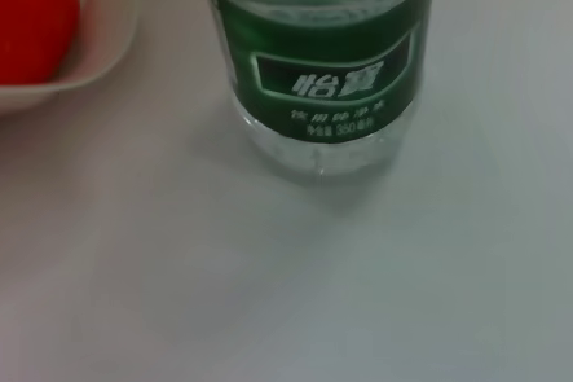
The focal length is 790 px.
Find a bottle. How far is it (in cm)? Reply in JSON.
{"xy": [321, 56], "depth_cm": 18.9}
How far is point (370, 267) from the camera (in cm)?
24.3
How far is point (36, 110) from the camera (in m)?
0.261
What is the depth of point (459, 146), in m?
0.259
